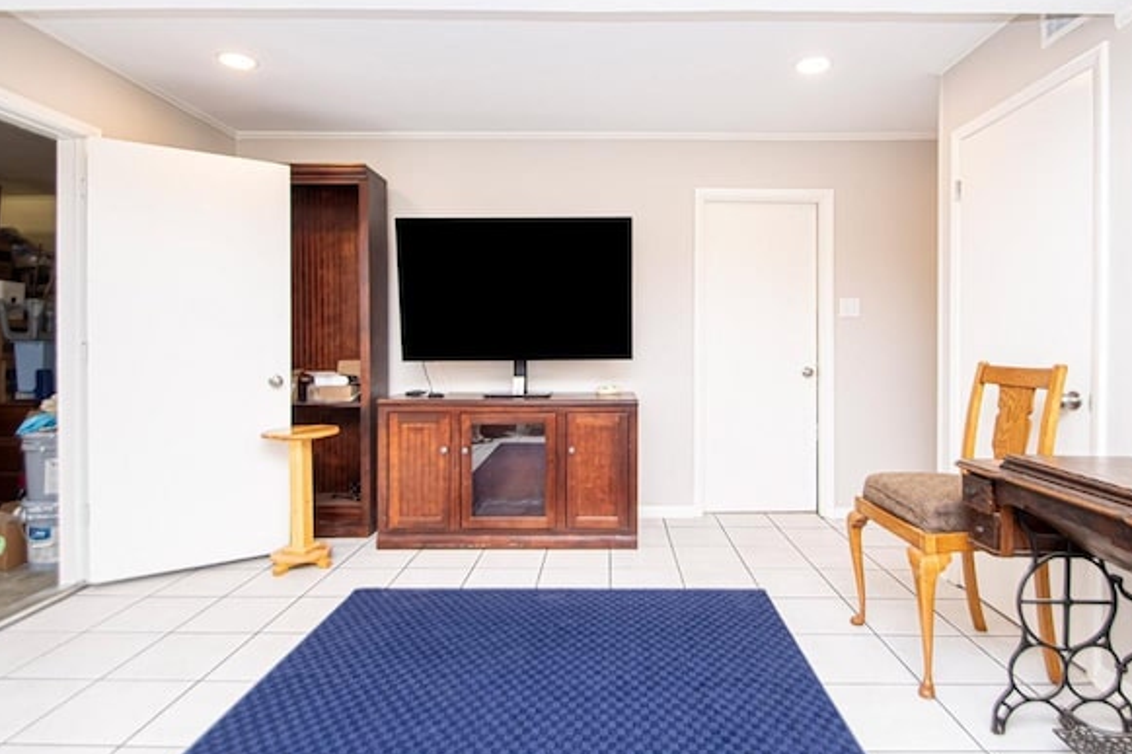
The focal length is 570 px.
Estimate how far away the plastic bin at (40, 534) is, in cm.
278.5
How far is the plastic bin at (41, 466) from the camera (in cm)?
277.1
